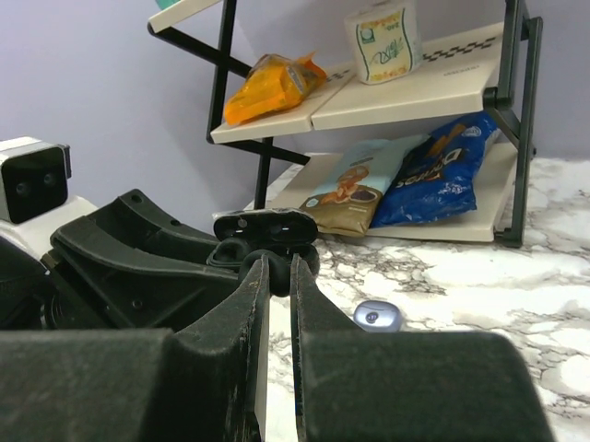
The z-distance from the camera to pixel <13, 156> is 19.4 cm.
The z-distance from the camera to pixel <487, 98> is 38.3 cm.
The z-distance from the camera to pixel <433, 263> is 52.9 cm.
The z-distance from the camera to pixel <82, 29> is 64.1 cm.
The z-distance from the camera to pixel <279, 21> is 78.1 cm.
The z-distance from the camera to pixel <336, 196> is 67.6 cm.
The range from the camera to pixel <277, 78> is 56.2 cm.
